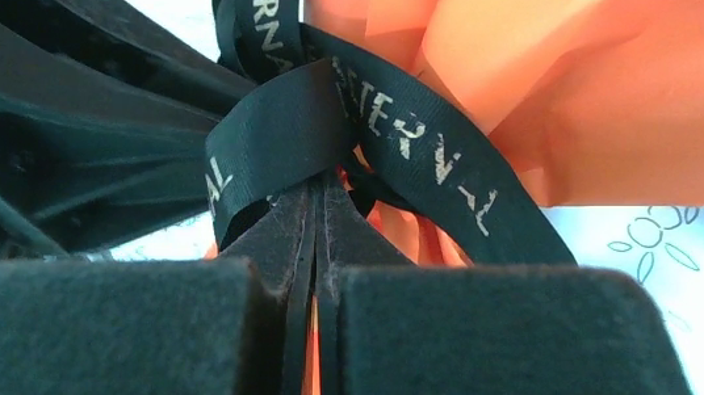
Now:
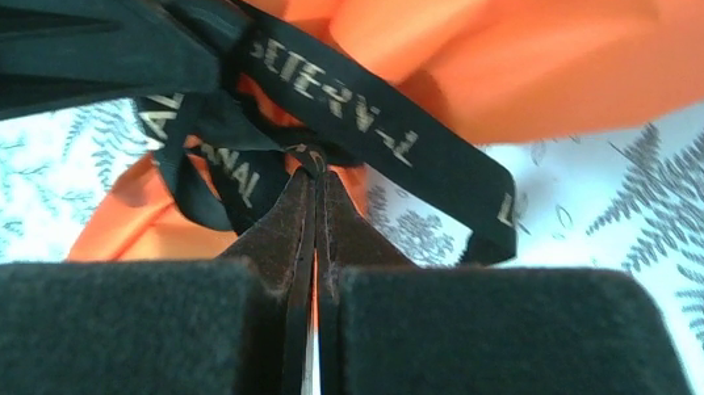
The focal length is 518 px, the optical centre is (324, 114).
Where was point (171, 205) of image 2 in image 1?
hidden
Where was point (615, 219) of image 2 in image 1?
out of view
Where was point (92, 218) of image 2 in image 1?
hidden
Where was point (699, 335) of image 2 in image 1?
out of view
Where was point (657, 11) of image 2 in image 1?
out of view
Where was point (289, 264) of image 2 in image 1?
on the gripper
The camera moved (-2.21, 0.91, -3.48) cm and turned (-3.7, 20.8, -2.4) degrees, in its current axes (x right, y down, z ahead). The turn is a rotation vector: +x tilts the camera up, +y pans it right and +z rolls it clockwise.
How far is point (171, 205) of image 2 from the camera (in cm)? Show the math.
In image 1: hidden, so can't triangulate
Estimated depth ≈ 20.5 cm
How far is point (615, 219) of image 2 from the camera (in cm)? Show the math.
In image 1: out of view, so can't triangulate
Estimated depth ≈ 20.4 cm
